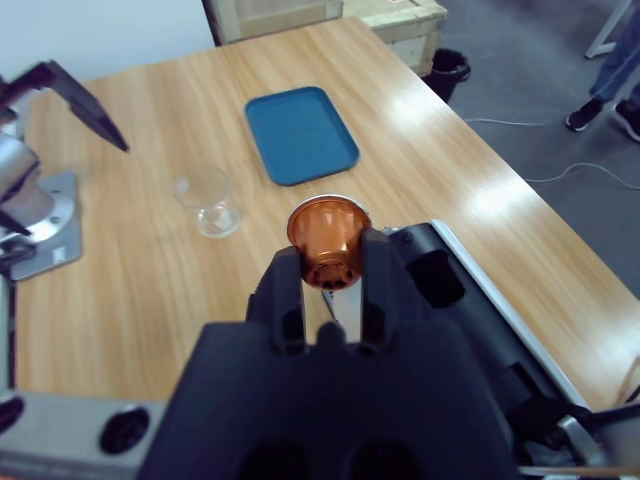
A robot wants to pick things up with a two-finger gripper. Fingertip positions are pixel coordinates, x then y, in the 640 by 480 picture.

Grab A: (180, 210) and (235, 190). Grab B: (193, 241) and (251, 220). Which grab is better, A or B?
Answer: A

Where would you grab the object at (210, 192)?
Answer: [[180, 209], [234, 188]]

